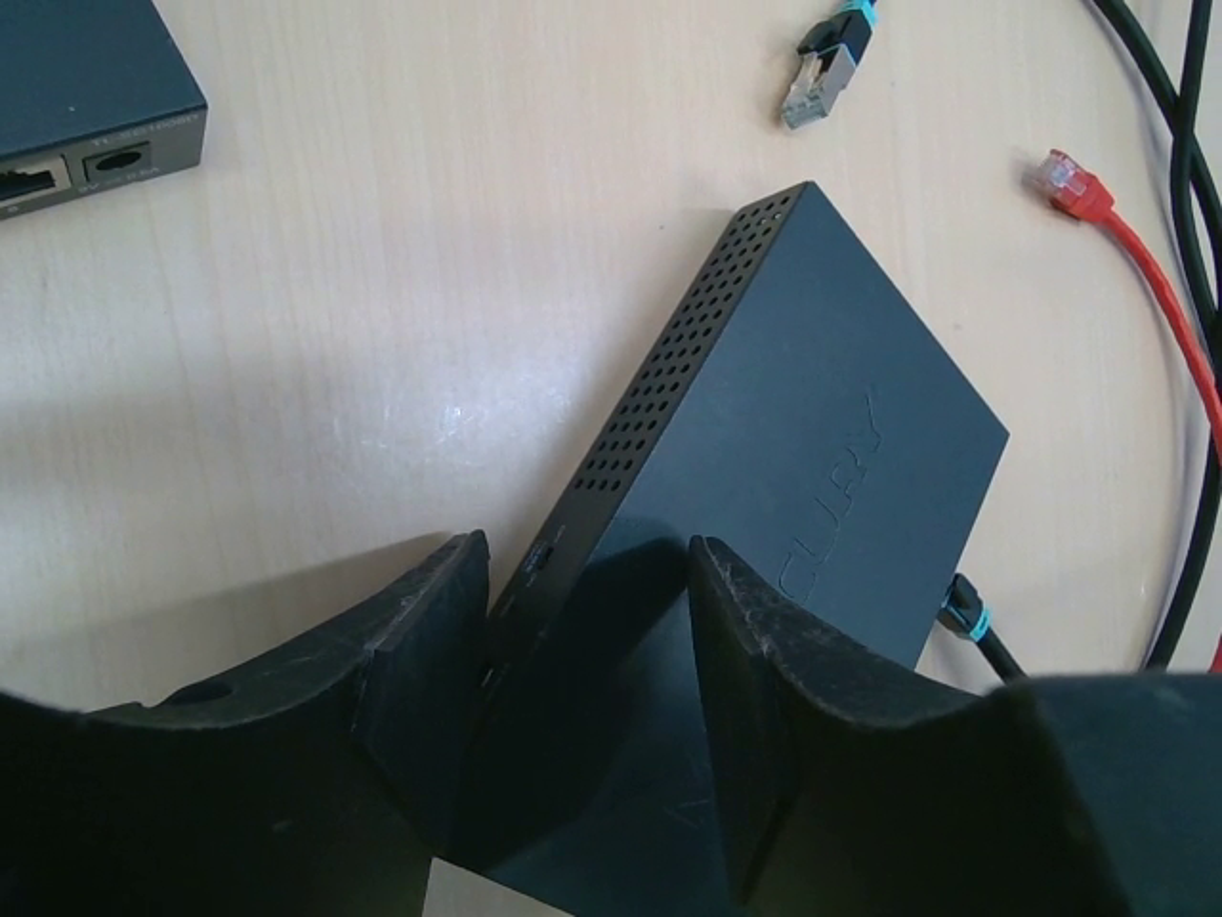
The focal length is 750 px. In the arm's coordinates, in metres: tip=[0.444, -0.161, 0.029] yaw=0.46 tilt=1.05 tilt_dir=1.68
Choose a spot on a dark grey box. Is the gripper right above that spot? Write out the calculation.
Dark grey box: pixel (104, 109)
Spot straight below the gripper: (587, 550)
Error right in the picture ≈ -0.082 m
Error up in the picture ≈ 0.060 m
Picture right, in the arm's axes = (cos(yaw), sin(yaw)) = (cos(0.46), sin(0.46)) = (0.896, 0.444)
Picture up, in the arm's axes = (-sin(yaw), cos(yaw)) = (-0.444, 0.896)
Move = error right * picture right + error up * picture up = -0.082 * (0.896, 0.444) + 0.060 * (-0.444, 0.896) = (-0.100, 0.017) m
Target = tip + move = (0.444, -0.161) + (-0.100, 0.017) = (0.344, -0.144) m
Length of the move = sqrt((-0.100)^2 + 0.017^2) = 0.101 m
Lined up (within 0.02 m)? 0.101 >= 0.02, so no
